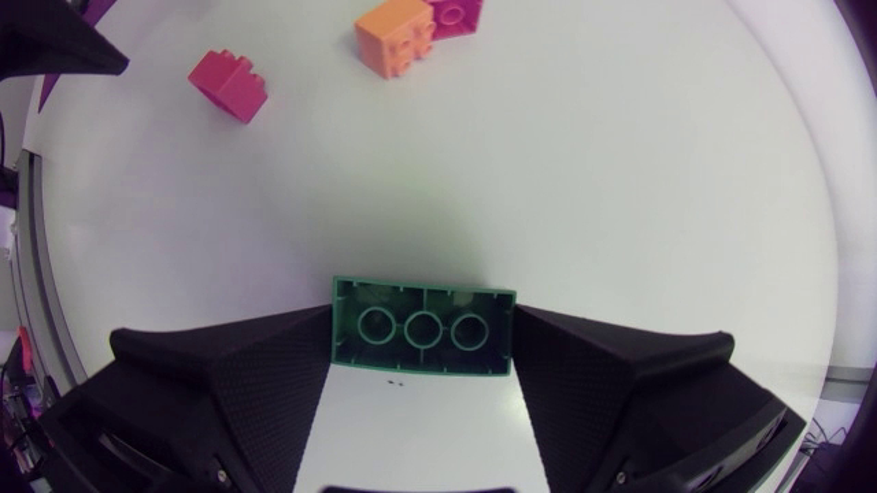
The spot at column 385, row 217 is 0 mm above the table.
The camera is 130 mm above the table.
